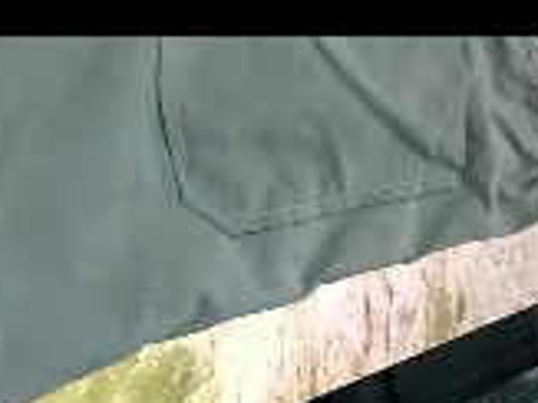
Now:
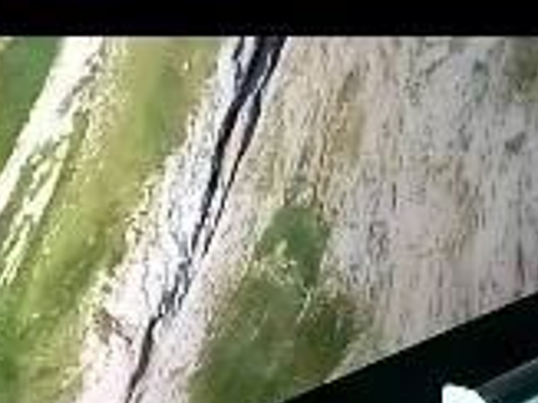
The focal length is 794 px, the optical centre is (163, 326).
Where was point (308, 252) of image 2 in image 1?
moved
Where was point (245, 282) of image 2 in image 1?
hidden
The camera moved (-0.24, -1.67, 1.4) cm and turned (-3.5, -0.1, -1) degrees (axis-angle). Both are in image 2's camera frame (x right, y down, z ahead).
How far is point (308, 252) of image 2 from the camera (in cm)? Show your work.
Same point in image 1: it moved, so can't triangulate
Depth by eye ~ 38.7 cm
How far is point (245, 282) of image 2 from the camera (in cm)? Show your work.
Same point in image 1: hidden, so can't triangulate
Depth by eye ~ 37.2 cm
